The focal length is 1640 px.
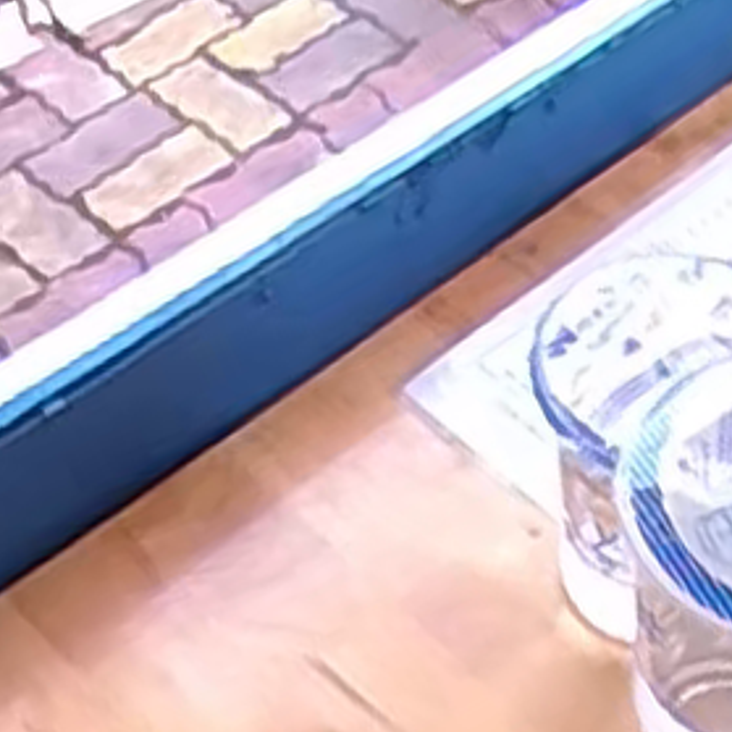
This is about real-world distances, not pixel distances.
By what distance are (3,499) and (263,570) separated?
112 mm

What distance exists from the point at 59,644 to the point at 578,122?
0.361m

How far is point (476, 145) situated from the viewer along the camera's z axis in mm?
786

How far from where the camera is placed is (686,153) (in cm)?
88.5

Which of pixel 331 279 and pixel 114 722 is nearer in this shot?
pixel 114 722

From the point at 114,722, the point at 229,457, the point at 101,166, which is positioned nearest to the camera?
the point at 114,722

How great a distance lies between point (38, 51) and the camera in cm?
239.4

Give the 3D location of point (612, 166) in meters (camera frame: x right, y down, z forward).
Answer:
(0.130, -0.105, 0.865)

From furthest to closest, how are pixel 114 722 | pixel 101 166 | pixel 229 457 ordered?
pixel 101 166
pixel 229 457
pixel 114 722

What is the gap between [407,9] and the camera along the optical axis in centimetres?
247.3

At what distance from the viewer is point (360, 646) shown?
2.252ft

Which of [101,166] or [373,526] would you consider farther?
[101,166]

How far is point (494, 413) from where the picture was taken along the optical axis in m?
0.794

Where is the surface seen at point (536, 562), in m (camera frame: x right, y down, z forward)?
(0.074, 0.086, 0.709)

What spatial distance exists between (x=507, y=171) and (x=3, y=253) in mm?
1391

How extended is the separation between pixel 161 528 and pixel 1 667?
0.306 ft

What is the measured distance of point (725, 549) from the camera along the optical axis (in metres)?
0.481

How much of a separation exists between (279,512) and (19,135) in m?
1.624

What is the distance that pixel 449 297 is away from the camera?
812mm

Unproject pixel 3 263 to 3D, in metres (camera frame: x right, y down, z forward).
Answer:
(-0.448, -0.125, 2.090)

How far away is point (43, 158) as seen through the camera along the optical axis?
7.293 feet

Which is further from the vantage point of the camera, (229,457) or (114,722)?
(229,457)

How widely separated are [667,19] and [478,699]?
38.6cm
